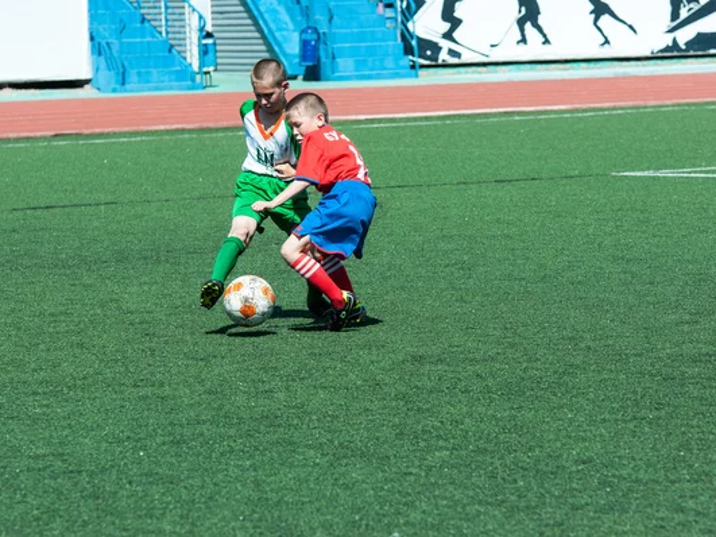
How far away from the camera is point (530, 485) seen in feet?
25.1

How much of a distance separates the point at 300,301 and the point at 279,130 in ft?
3.58

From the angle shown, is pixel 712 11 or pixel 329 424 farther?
pixel 712 11

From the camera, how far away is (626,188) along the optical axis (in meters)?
20.9

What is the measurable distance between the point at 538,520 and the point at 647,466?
0.96 meters

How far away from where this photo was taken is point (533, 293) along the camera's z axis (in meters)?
13.2

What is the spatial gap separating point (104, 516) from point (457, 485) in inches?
43.9

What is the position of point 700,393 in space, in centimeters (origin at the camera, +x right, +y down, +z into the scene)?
(129, 47, 953)

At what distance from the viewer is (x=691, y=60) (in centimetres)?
5708

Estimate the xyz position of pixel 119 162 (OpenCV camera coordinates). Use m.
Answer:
(-2.45, -1.09, 25.95)

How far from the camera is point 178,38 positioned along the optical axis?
169 feet

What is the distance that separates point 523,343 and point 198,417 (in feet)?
7.95

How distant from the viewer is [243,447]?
8489 millimetres

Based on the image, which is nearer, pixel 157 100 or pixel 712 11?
pixel 157 100

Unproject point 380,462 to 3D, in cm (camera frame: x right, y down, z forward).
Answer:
(7, 62, 812)

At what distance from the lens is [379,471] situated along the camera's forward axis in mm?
7936

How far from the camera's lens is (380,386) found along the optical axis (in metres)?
9.87

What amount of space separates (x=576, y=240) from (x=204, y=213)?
4.13 metres

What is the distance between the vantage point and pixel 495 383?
9.87 metres

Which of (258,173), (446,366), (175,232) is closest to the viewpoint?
(446,366)

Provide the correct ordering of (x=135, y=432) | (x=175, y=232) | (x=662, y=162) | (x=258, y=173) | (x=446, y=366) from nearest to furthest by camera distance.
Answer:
(x=135, y=432) → (x=446, y=366) → (x=258, y=173) → (x=175, y=232) → (x=662, y=162)

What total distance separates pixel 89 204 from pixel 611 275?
23.9ft

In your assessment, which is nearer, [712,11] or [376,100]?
[376,100]
